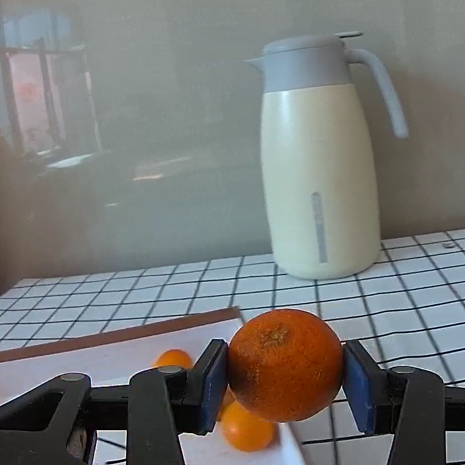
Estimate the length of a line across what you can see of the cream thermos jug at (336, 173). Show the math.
Real size: about 26.8 cm
Edges: (321, 36), (348, 275)
Size in pixels = sqrt((348 - 321)^2 + (275 - 36)^2) = 241 px
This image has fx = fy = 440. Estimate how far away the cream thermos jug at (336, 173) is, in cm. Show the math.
Depth = focal length * real size / size in pixels = 440 * 26.8 / 241 = 48.9 cm
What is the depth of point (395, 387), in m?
0.102
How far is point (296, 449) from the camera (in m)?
0.239
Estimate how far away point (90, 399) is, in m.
0.089
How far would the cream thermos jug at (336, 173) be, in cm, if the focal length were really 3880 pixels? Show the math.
Depth = focal length * real size / size in pixels = 3880 * 26.8 / 241 = 431.5 cm
